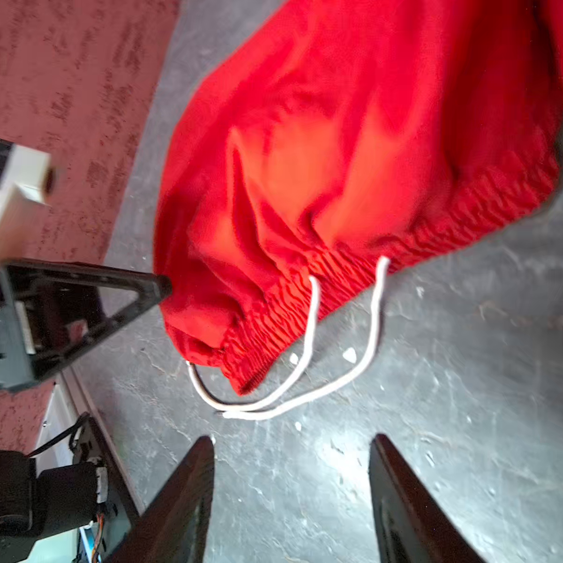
<question>how should the end effector move to reach the red cloth located at (397,143), relative to itself</question>
<answer>3.8 cm right, 7.6 cm up and 5.0 cm forward, gripper frame.</answer>
<question>Tell me whether the white drawstring located at (234,411) is left or right of the end effector.</question>
<answer>That's left.</answer>
